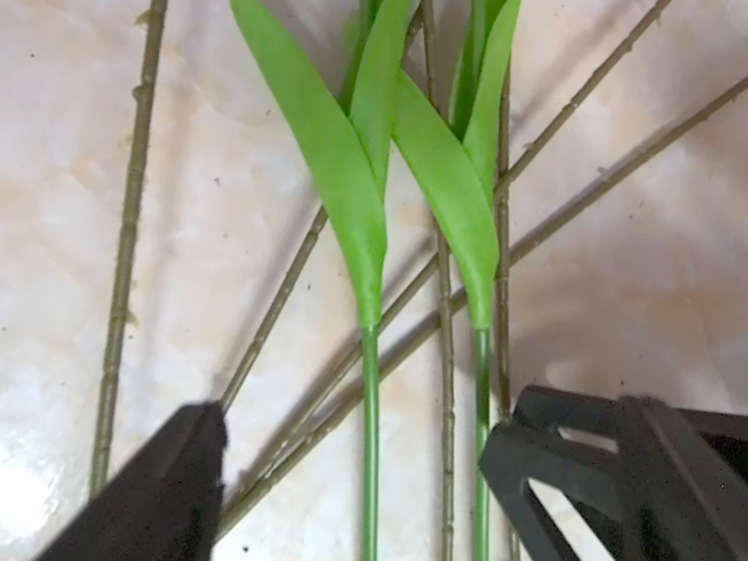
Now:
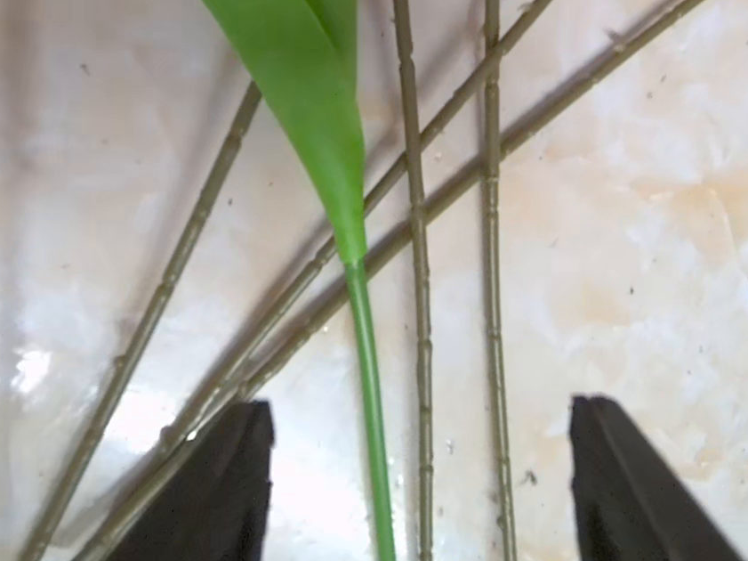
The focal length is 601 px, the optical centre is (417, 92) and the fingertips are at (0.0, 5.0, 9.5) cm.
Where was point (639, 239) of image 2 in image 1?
[627, 337]
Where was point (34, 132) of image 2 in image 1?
[178, 227]
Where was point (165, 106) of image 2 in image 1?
[268, 211]
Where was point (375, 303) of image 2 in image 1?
[407, 379]
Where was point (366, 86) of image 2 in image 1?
[407, 200]
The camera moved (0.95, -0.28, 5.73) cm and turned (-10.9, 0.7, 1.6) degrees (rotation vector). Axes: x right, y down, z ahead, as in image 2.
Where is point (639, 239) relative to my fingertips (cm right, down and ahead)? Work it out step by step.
Match in image 1: (627, 337)
Lens distortion: small, but non-square pixels can throw off triangulation
Estimated depth ≈ 20.2 cm
Right of the camera ≈ 7.5 cm
Down from the camera ≈ 4.6 cm
Offset = (right, down, depth) − fingertips = (7.5, 4.6, 20.2) − (0.0, 5.0, 9.5) = (7.5, -0.4, 10.7) cm
Between the fingers? no
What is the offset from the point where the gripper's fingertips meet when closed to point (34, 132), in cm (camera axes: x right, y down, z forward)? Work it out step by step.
Match in image 1: (178, 227)
Lens distortion: small
Without the rotation = (178, 227) rotated by (10.9, -0.7, -1.6) degrees = (178, 117)
Disparity in x = 178 − 34 = 144 px
Pixels from centre = 178 − 417 = -239 px
Depth = (focal length × move right − pixels from centre × move ahead) / disparity = (601 × 0.95 − (-239) × 5.73) / 144 = (570.95 − (-1369.47)) / 144 = 1940.42 / 144 = 13.5 cm
Right of the camera = (x − centre x) × depth / focal length = (34 − 417) × 13.5 / 601 = -8.6 cm
Down from the camera = (y − centre y) × depth / focal length = (132 − 92) × 13.5 / 601 = 0.9 cm
Offset = (right, down, depth) − fingertips = (-8.6, 0.9, 13.5) − (0.0, 5.0, 9.5) = (-8.6, -4.1, 4.0) cm
Between the fingers? no
